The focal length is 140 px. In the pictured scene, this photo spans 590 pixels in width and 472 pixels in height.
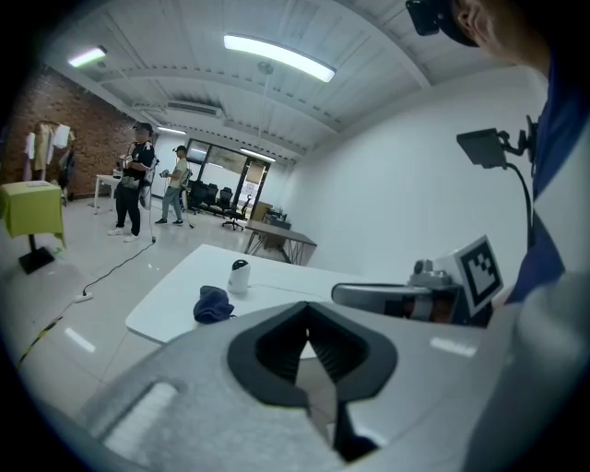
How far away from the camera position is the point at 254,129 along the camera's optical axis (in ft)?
10.706

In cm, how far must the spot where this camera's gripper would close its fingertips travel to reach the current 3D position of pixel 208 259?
65.0

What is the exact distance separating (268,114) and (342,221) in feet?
9.646

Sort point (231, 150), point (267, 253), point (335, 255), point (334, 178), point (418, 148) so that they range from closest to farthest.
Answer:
1. point (418, 148)
2. point (335, 255)
3. point (334, 178)
4. point (267, 253)
5. point (231, 150)

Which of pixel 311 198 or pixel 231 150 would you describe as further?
pixel 231 150

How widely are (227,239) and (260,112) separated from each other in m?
3.039

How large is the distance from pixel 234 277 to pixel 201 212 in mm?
5263

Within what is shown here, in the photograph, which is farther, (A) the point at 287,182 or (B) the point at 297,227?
(A) the point at 287,182

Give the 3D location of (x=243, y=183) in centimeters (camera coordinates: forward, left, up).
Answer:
(436.5, 196.8, 173.1)

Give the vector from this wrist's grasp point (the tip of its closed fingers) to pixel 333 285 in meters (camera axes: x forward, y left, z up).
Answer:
(0.667, -0.176, -0.243)

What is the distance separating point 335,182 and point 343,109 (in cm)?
128.3

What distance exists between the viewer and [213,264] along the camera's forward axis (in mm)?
562

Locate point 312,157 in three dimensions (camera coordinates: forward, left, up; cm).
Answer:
(334.1, -26.5, 202.4)

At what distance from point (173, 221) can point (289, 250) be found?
2.931 m

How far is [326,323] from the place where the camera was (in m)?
0.077

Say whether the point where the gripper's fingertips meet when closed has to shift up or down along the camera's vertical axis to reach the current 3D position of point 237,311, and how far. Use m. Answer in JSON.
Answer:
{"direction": "down", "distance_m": 0.178}

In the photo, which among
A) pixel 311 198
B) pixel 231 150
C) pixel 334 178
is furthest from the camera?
pixel 231 150

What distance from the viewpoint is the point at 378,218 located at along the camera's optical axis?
1175mm

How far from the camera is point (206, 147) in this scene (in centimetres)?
376.4

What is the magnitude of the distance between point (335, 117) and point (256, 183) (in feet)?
10.734

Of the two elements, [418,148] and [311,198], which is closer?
[418,148]

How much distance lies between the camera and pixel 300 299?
1.777ft

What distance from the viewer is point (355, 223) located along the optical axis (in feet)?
4.705

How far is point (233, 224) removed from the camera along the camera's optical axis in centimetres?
392.8

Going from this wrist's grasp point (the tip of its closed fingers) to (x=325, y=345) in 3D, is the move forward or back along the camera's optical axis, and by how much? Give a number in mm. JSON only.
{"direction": "back", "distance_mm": 33}

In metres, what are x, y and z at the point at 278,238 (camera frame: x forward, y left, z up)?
(3.428, 0.571, -0.088)

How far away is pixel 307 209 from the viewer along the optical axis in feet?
8.768
